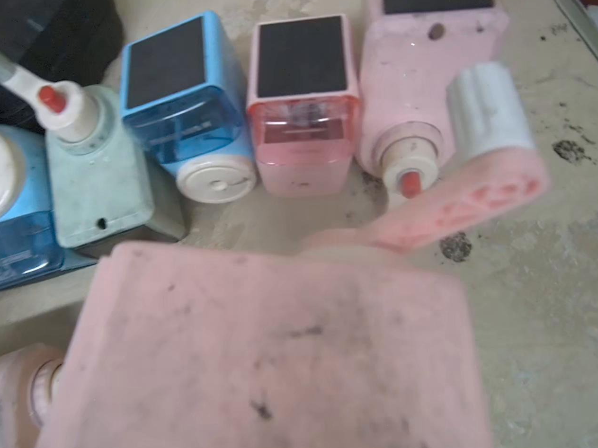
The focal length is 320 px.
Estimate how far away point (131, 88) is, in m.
0.158
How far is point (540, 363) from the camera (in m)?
0.170
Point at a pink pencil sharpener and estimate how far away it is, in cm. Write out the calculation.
Position in the image: (302, 84)
Edge pixels: (248, 113), (359, 101)
Size in the image = sqrt((359 - 248)**2 + (113 - 101)**2) = 112 px
Real size ~ 5.2 cm
Depth = focal length * real size / size in the image = 320 * 5.2 / 112 = 14.9 cm
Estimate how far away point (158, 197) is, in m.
0.177
